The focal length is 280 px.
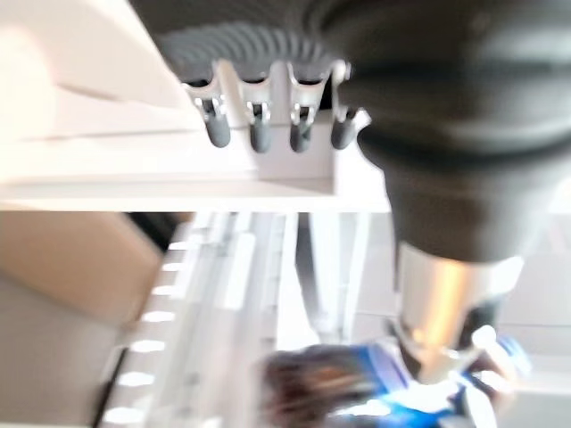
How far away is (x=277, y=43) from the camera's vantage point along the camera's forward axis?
0.06 meters

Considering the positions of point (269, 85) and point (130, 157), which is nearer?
point (269, 85)

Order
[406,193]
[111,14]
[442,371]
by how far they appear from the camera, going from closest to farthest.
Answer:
[406,193] → [442,371] → [111,14]

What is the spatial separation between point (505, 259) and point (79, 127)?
9.48 inches

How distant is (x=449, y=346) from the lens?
8.8 cm

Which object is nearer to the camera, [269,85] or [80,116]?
[269,85]

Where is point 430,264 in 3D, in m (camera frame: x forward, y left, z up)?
(0.072, -0.036, -0.009)

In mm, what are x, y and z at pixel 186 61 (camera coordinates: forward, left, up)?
(76, 29, 46)

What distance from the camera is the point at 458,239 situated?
63mm

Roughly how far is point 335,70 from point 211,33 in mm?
76

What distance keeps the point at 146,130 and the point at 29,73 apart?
0.220 feet

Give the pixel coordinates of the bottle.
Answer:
(357, 391)

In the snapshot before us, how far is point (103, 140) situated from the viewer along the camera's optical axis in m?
0.20

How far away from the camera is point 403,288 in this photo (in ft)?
0.28

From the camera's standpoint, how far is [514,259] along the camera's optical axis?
0.06 metres

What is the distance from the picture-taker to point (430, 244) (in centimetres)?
6.8

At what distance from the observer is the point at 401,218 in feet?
0.23

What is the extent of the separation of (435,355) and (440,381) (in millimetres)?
18
